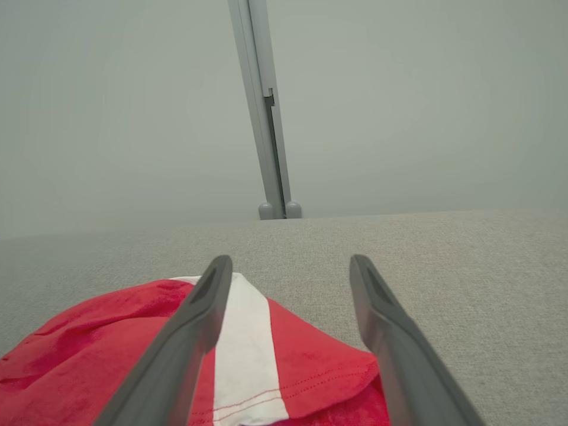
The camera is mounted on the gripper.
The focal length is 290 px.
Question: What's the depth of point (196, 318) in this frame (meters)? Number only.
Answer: 0.077

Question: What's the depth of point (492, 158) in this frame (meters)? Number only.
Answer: 0.626

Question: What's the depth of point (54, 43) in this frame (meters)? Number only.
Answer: 0.637

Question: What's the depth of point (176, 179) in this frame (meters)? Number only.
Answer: 0.765

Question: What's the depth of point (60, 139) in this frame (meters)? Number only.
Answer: 0.748

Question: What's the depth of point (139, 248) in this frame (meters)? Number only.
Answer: 0.398

